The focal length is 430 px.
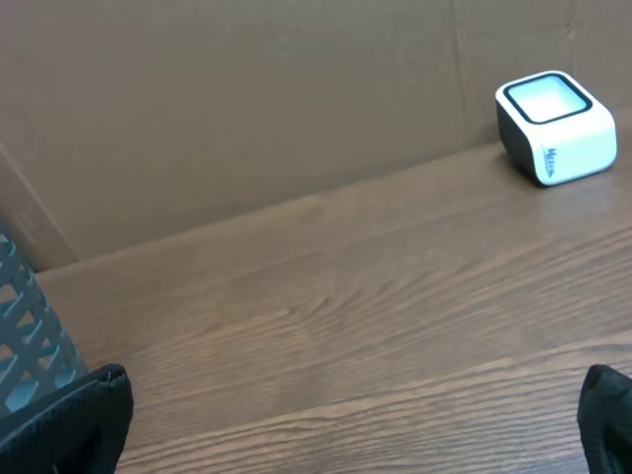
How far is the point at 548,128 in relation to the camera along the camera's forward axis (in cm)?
41.8

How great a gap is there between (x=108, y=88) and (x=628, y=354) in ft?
2.077

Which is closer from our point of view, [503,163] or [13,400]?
[13,400]

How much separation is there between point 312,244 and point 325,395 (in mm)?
221

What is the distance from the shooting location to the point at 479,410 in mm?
255

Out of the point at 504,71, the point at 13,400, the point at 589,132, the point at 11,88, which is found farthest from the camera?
the point at 11,88

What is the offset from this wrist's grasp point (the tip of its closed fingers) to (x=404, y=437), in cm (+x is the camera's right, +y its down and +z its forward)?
(4.8, 8.9, 16.2)

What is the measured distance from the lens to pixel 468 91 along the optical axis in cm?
56.1

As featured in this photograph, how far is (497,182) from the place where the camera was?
0.478m

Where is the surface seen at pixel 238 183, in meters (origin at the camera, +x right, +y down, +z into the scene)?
(-0.112, -0.079, 0.643)

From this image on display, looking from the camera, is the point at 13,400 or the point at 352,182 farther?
the point at 352,182

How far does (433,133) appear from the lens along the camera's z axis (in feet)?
1.945

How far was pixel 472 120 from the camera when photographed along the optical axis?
581 mm

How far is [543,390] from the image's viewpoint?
0.249 meters

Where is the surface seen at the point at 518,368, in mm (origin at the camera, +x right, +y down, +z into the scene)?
(132, 86, 269)

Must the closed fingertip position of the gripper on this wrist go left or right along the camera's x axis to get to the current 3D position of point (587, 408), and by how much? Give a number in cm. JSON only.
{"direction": "right", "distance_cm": 4.7}

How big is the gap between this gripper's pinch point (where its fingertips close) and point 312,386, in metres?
0.237

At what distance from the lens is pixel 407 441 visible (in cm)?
25.4

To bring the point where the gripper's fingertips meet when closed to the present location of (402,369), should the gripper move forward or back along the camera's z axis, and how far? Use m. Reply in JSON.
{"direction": "forward", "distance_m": 0.207}

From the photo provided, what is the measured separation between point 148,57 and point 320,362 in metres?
0.452

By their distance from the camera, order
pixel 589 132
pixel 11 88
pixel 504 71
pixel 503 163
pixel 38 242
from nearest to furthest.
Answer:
pixel 589 132 → pixel 503 163 → pixel 504 71 → pixel 11 88 → pixel 38 242

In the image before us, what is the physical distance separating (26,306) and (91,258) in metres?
0.425

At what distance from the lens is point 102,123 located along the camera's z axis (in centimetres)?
60.7

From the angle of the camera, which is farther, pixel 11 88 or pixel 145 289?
pixel 11 88

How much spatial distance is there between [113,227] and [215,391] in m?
0.437

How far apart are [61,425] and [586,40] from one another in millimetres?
659

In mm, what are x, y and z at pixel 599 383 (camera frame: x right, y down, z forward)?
(56, 29, 79)
